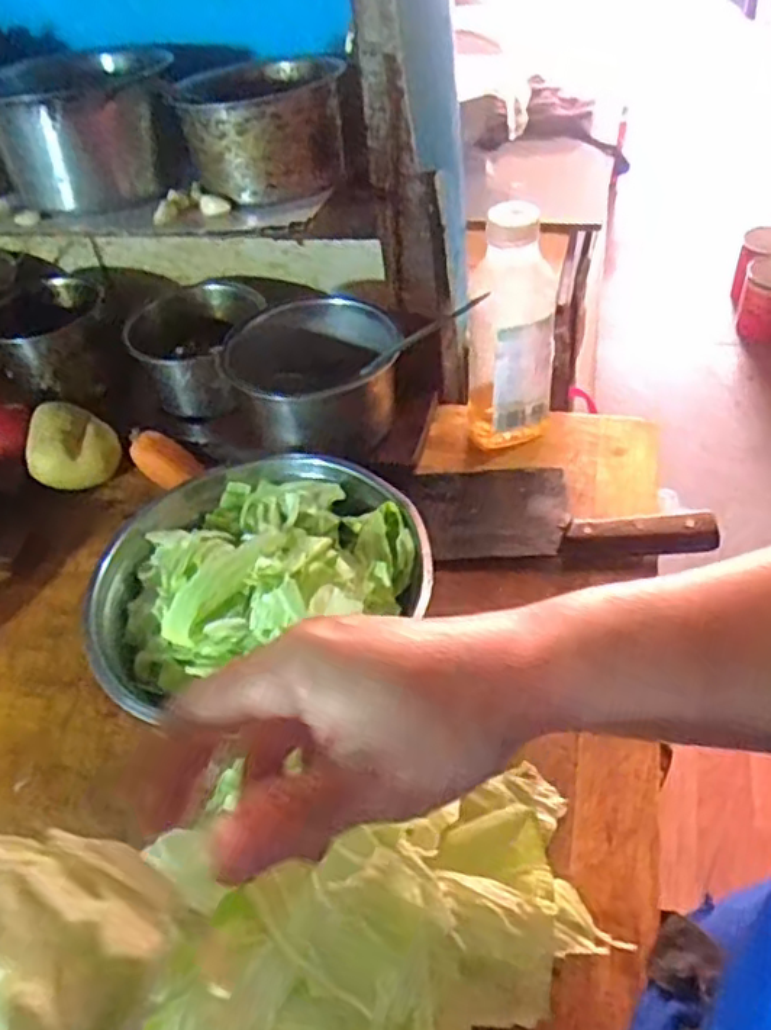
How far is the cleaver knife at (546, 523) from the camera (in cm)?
67.6
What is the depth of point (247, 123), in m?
0.60
